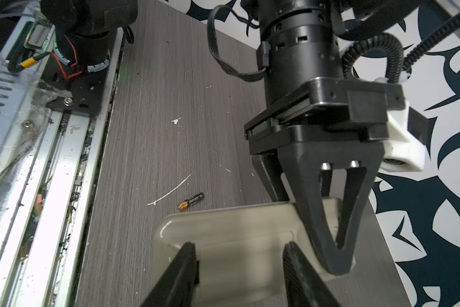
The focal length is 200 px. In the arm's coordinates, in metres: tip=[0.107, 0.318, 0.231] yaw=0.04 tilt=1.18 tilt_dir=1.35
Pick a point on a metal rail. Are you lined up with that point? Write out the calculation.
Metal rail: at (67, 171)
Going straight down, the gripper lands at: (221, 257)
Offset right in the picture ≈ -0.116 m
Offset up in the picture ≈ 0.105 m
Picture right, in the arm's axes = (cos(yaw), sin(yaw)) = (cos(0.04), sin(0.04)) = (0.999, 0.040)
Picture up, in the arm's axes = (-sin(yaw), cos(yaw)) = (-0.040, 0.999)
Move = offset right × picture right + offset up × picture up = -0.116 × (0.999, 0.040) + 0.105 × (-0.040, 0.999) = (-0.120, 0.100) m
Goal = tip + move = (0.107, 0.318) + (-0.120, 0.100) = (-0.013, 0.418) m
Distance to move = √((-0.120)² + 0.100²) = 0.156 m
Lined up (within 0.02 m)? 0.156 ≥ 0.02, so no
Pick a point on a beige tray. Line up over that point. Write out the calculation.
Beige tray: at (240, 228)
Going straight down, the gripper lands at: (221, 257)
Offset right in the picture ≈ 0.009 m
Offset up in the picture ≈ 0.014 m
Picture right, in the arm's axes = (cos(yaw), sin(yaw)) = (cos(0.04), sin(0.04)) = (0.999, 0.040)
Picture up, in the arm's axes = (-sin(yaw), cos(yaw)) = (-0.040, 0.999)
Move = offset right × picture right + offset up × picture up = 0.009 × (0.999, 0.040) + 0.014 × (-0.040, 0.999) = (0.008, 0.014) m
Goal = tip + move = (0.107, 0.318) + (0.008, 0.014) = (0.115, 0.332) m
Distance to move = √(0.008² + 0.014²) = 0.016 m
Lined up before the move (within 0.02 m)? 0.016 < 0.02, so yes
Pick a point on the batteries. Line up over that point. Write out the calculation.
Batteries: at (191, 201)
Going straight down, the gripper lands at: (221, 257)
Offset right in the picture ≈ 0.047 m, after correcting for the viewing angle (in raw pixels, the point is left of the landing spot)
Offset up in the picture ≈ 0.097 m
Picture right, in the arm's axes = (cos(yaw), sin(yaw)) = (cos(0.04), sin(0.04)) = (0.999, 0.040)
Picture up, in the arm's axes = (-sin(yaw), cos(yaw)) = (-0.040, 0.999)
Move = offset right × picture right + offset up × picture up = 0.047 × (0.999, 0.040) + 0.097 × (-0.040, 0.999) = (0.043, 0.099) m
Goal = tip + move = (0.107, 0.318) + (0.043, 0.099) = (0.150, 0.417) m
Distance to move = √(0.043² + 0.099²) = 0.108 m
Lined up before the move (within 0.02 m)? 0.108 ≥ 0.02, so no
